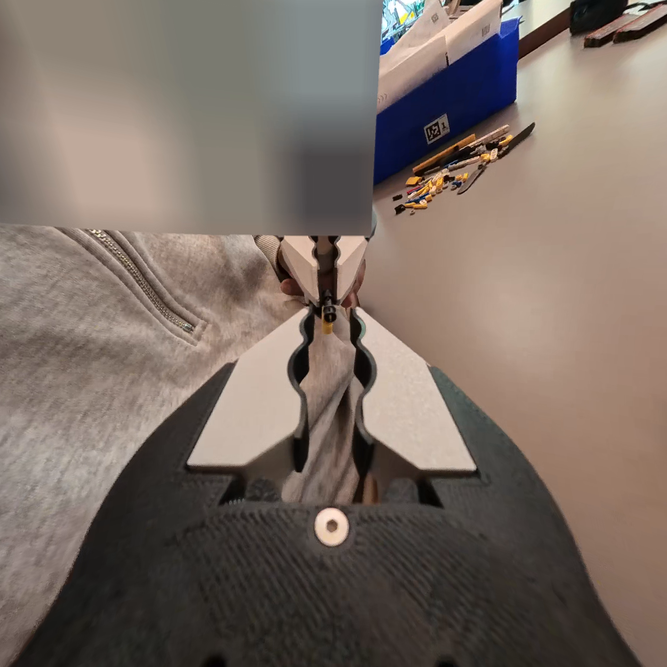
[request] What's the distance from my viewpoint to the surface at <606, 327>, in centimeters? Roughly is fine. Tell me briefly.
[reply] Relative to the camera, the surface at <606, 327> sits at a depth of 18 centimeters.
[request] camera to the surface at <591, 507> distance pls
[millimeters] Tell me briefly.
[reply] The depth of the surface at <591, 507> is 132 millimeters.
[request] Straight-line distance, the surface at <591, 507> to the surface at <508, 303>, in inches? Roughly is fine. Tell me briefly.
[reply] The Euclidean distance from the surface at <591, 507> to the surface at <508, 303> measures 6 inches.
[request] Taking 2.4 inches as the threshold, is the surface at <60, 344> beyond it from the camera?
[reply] yes
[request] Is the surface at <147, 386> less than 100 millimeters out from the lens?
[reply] no
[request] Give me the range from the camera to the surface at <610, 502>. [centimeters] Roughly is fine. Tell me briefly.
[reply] Along the camera's viewing axis, the surface at <610, 502> is 13 centimeters out.
